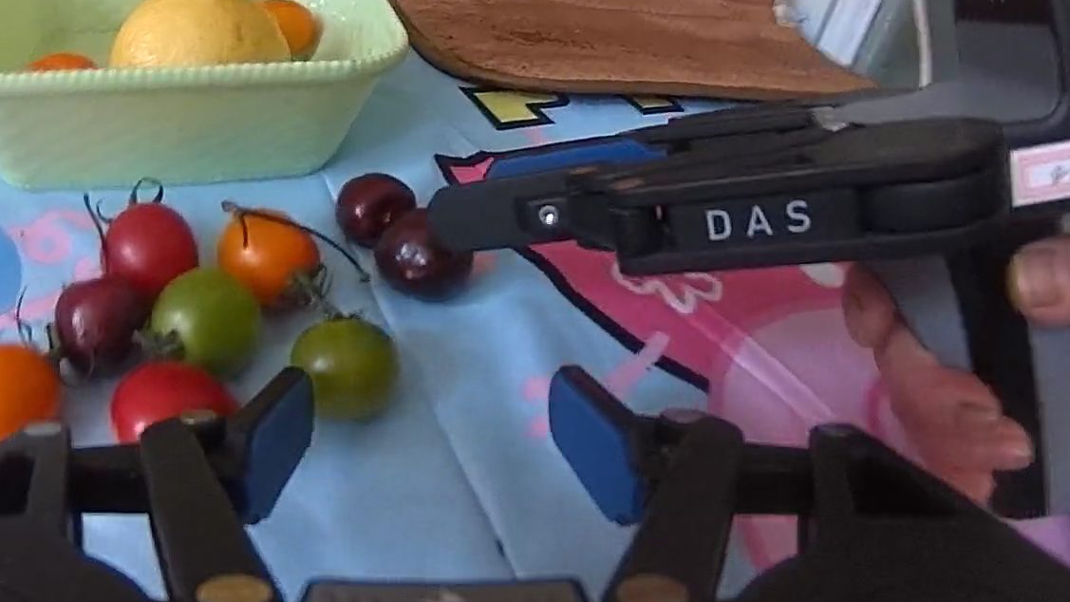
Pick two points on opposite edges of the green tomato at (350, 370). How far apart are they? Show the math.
Physical span: about 2.7 cm
Edges: (324, 320), (375, 417)
Apparent span = sqrt((375 - 324)^2 + (417 - 320)^2) = 110 px
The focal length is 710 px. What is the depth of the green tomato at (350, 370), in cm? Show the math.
Distance from the camera = focal length * physical span / apparent span = 710 * 2.7 / 110 = 17.4 cm
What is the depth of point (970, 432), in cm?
13.9
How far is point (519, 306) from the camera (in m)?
0.223
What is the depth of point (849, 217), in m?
0.117
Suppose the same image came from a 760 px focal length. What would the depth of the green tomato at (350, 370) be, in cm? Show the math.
Distance from the camera = focal length * physical span / apparent span = 760 * 2.7 / 110 = 18.7 cm
